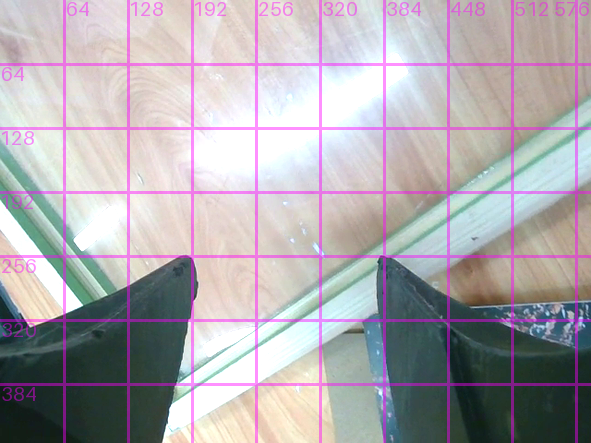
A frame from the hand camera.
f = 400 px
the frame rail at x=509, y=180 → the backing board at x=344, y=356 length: 0.111 m
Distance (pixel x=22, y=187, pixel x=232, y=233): 0.141 m
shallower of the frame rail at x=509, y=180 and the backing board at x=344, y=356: the frame rail
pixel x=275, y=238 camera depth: 0.193 m
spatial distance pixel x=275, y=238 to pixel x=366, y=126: 0.067 m
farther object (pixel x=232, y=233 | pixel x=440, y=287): pixel x=232, y=233
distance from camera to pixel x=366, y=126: 0.167 m
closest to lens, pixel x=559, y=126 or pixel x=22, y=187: pixel x=559, y=126
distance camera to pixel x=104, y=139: 0.211 m
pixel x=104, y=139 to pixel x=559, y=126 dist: 0.211 m
